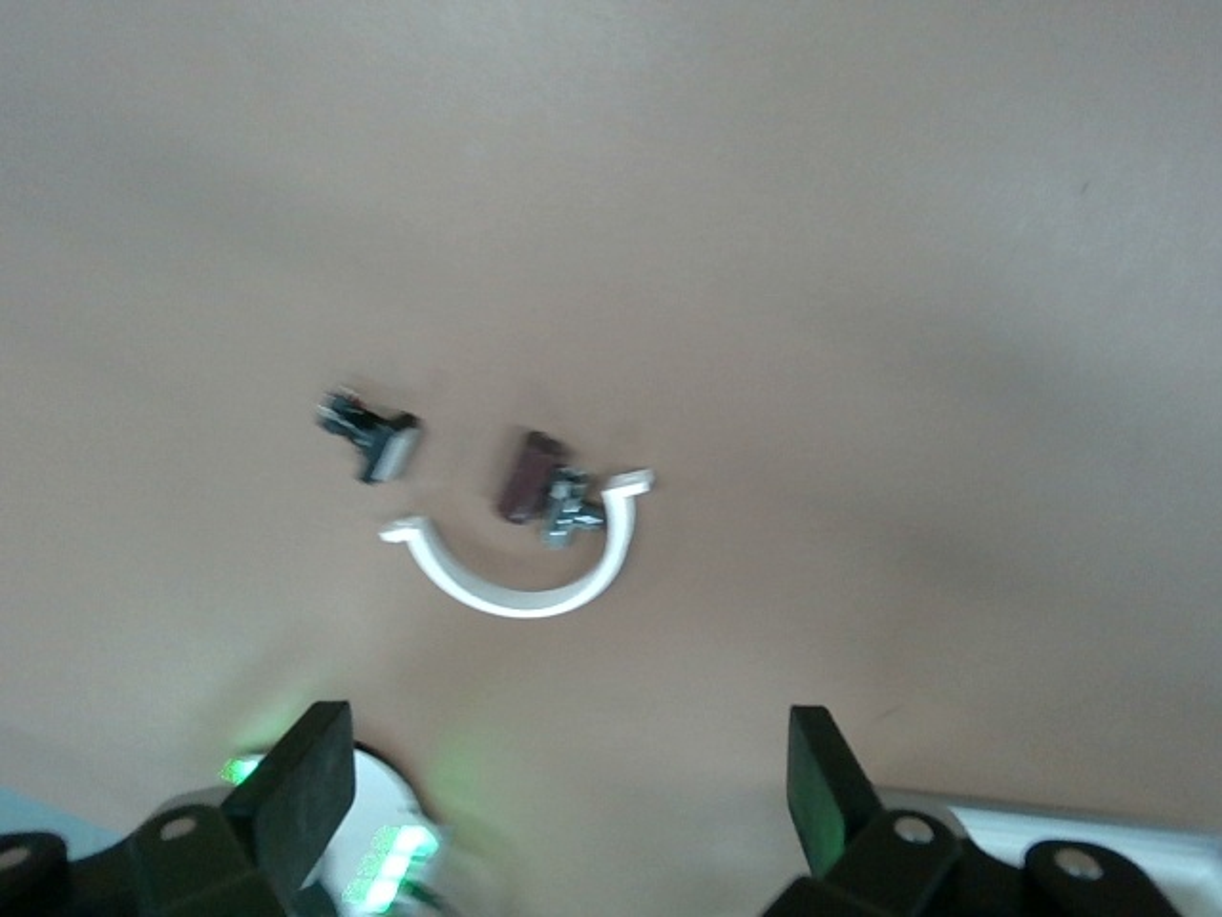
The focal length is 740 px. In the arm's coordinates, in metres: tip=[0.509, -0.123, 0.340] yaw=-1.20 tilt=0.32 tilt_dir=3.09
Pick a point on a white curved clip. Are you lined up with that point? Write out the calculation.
White curved clip: pixel (472, 591)
Where the gripper would land: (670, 368)
Gap right in the image ≈ -0.146 m
Gap up in the image ≈ -0.169 m
Image right, in the arm's axes = (cos(yaw), sin(yaw)) = (cos(-1.20), sin(-1.20)) = (0.362, -0.932)
Image up, in the arm's axes = (-sin(yaw), cos(yaw)) = (0.932, 0.362)
Move = gap right × image right + gap up × image up = -0.146 × (0.362, -0.932) + (-0.169) × (0.932, 0.362) = (-0.210, 0.075) m
Goal = tip + move = (0.509, -0.123) + (-0.210, 0.075) = (0.299, -0.048) m
Length of the move = √((-0.210)² + 0.075²) = 0.223 m
Lined up (within 0.02 m)? 0.223 ≥ 0.02, so no
